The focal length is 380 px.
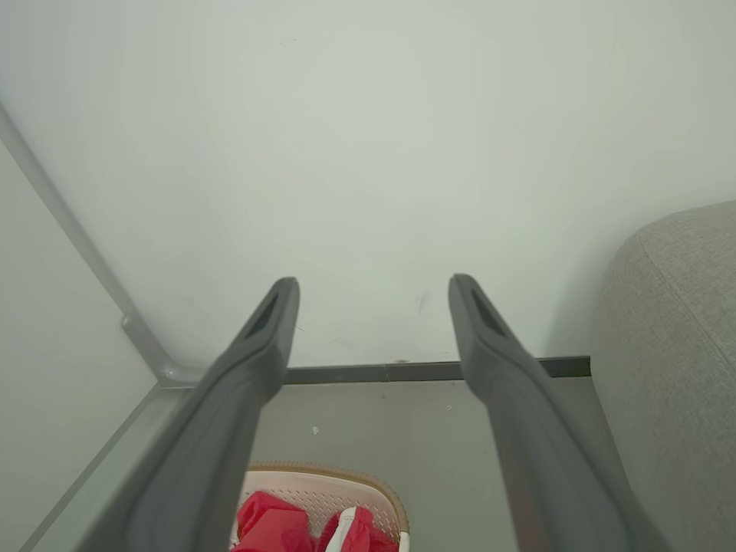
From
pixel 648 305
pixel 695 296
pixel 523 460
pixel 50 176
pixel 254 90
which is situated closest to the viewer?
pixel 523 460

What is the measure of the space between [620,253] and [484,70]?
26.3cm

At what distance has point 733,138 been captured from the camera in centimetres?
41.7

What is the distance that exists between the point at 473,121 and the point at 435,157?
0.063 meters

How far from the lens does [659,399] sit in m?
0.323

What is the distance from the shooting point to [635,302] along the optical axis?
0.382 m

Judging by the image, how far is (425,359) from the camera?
0.725 m

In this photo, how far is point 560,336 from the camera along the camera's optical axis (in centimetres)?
63.2

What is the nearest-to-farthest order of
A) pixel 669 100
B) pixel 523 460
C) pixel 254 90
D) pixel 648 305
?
pixel 523 460 < pixel 648 305 < pixel 669 100 < pixel 254 90

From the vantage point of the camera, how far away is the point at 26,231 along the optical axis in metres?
0.612

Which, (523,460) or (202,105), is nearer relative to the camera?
(523,460)

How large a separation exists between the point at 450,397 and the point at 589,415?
0.737ft

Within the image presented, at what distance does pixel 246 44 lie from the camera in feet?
1.535

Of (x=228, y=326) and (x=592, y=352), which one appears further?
(x=228, y=326)

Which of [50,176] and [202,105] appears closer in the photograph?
[202,105]

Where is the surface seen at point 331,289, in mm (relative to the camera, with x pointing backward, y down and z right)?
(-673, 24, -63)

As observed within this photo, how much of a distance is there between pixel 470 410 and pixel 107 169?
2.486 feet

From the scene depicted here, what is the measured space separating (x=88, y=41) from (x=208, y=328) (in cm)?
53.6

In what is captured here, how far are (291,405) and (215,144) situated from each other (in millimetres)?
533

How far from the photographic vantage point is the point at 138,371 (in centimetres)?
78.8

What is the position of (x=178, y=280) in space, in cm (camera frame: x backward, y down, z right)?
(-73.3, 1.0, -37.4)

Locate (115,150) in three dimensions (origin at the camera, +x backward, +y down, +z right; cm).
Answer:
(-59.5, -20.6, -41.3)

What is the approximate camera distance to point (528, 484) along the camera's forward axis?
6.2 cm
